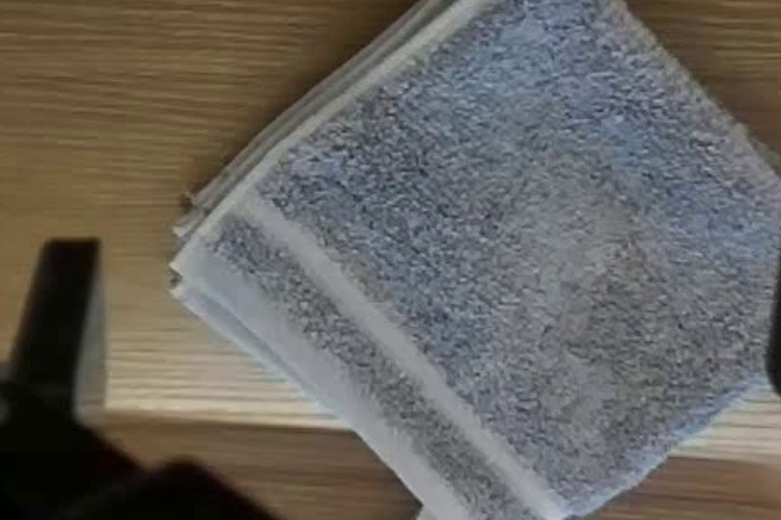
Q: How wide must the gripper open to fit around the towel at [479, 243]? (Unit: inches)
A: Best guess: 6.7 inches.
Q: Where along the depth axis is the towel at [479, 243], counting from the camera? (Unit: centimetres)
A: Maybe 42.0 centimetres.
